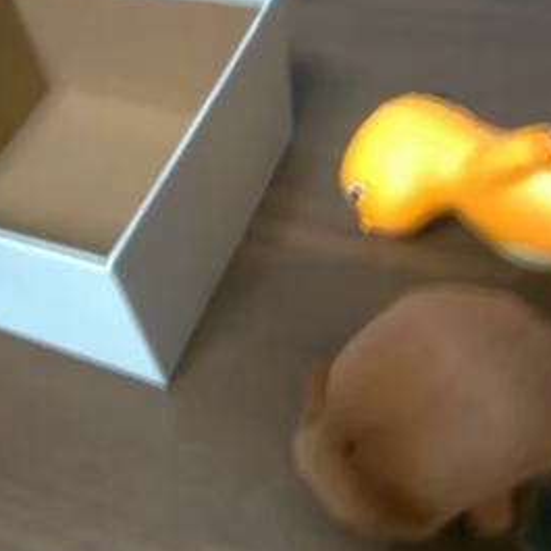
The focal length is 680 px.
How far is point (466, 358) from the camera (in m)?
0.228
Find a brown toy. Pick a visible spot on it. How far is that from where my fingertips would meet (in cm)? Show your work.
Where the fingertips would meet: at (204, 527), depth ≈ 9.5 cm
Brown toy: at (454, 408), depth ≈ 22.7 cm
Forward = object depth − fingertip depth = 22.7 − 9.5 = 13.2 cm
Right of the fingertips ≈ 8.4 cm
Down from the fingertips ≈ 0.8 cm
Distance = √(forward² + right² + down²) = √(13.2² + 8.4² + 0.8²) = 15.7 cm
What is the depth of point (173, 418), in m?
0.322
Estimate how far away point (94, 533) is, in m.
0.297
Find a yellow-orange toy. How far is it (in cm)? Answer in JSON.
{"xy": [541, 192], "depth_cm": 29.2}
